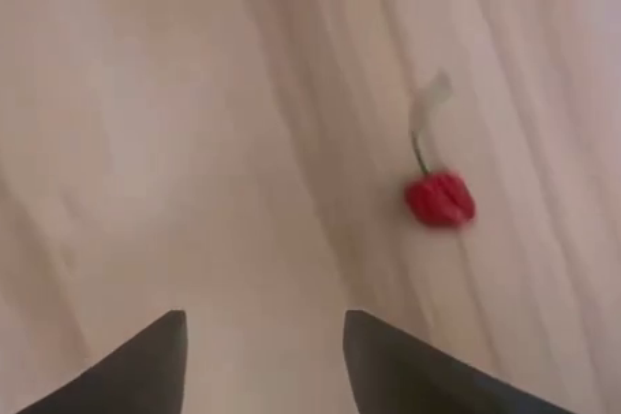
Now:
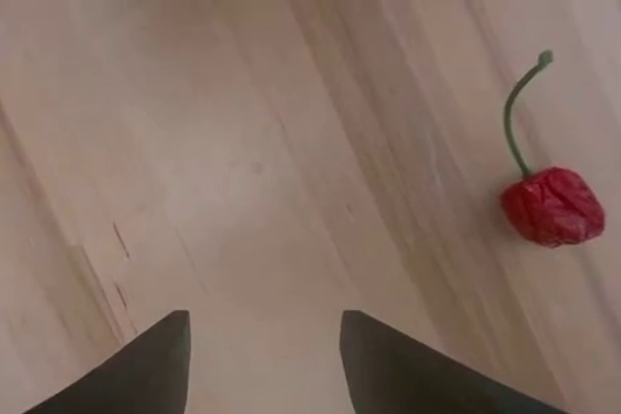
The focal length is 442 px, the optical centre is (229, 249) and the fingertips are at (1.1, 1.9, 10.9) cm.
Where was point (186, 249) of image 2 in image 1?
[139, 225]
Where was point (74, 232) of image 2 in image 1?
[29, 208]
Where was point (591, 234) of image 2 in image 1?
[464, 220]
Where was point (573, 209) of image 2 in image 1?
[455, 203]
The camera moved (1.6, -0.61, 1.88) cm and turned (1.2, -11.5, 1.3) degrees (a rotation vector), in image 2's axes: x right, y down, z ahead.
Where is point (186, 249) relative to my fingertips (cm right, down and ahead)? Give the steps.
Same point in image 1: (139, 225)
Lens distortion: small
With the camera's turn undone = (139, 225) rotated by (-1.2, 11.5, -1.3) degrees = (229, 236)
Shift in x = 229 − 186 = 43 px
Pixels from centre = 229 − 229 = 0 px
Depth = (focal length × move right − pixels from centre × move ahead) / shift = (442 × 1.6 − 0 × 1.88) / 43 = (707.2 − 0) / 43 = 707.2 / 43 = 16.4 cm
Right of the camera = (x − centre x) × depth / focal length = (186 − 229) × 16.4 / 442 = -1.6 cm
Down from the camera = (y − centre y) × depth / focal length = (249 − 249) × 16.4 / 442 = 0.0 cm
Offset = (right, down, depth) − fingertips = (-1.6, 0.0, 16.4) − (1.1, 1.9, 10.9) = (-2.7, -1.9, 5.5) cm
Between the fingers? no
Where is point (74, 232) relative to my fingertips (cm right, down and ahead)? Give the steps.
Same point in image 1: (29, 208)
Lens distortion: small
With the camera's turn undone = (29, 208) rotated by (-1.2, 11.5, -1.3) degrees = (128, 223)
Shift in x = 128 − 74 = 54 px
Pixels from centre = 128 − 229 = -101 px
Depth = (focal length × move right − pixels from centre × move ahead) / shift = (442 × 1.6 − (-101) × 1.88) / 54 = (707.2 − (-189.88)) / 54 = 897.08 / 54 = 16.6 cm
Right of the camera = (x − centre x) × depth / focal length = (74 − 229) × 16.6 / 442 = -5.8 cm
Down from the camera = (y − centre y) × depth / focal length = (232 − 249) × 16.6 / 442 = -0.6 cm
Offset = (right, down, depth) − fingertips = (-5.8, -0.6, 16.6) − (1.1, 1.9, 10.9) = (-6.9, -2.5, 5.7) cm
Between the fingers? no
